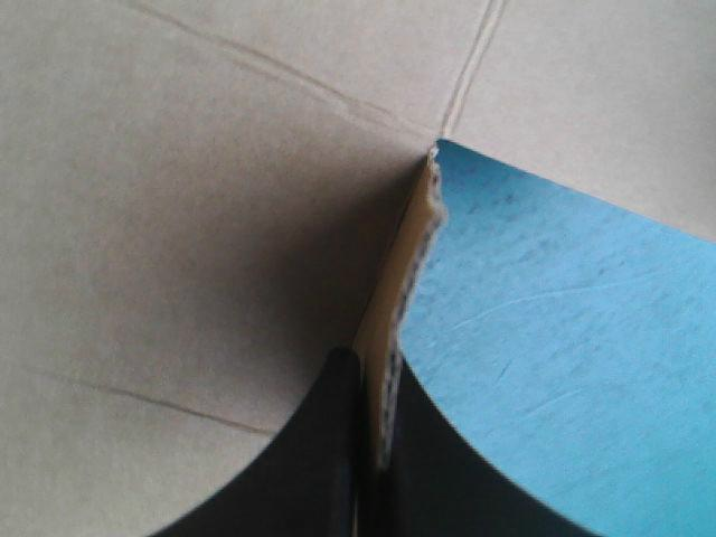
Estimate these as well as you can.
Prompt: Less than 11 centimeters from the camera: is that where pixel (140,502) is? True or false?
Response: false

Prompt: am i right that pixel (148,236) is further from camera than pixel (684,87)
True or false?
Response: false

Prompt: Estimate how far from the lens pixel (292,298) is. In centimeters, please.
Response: 19.4 centimeters

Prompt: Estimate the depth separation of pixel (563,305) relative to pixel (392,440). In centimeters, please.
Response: 14.3 centimeters

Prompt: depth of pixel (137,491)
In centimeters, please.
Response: 19.0 centimeters

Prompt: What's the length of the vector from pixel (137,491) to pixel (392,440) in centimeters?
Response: 14.4 centimeters

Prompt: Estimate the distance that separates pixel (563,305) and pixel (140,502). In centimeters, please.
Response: 17.4 centimeters

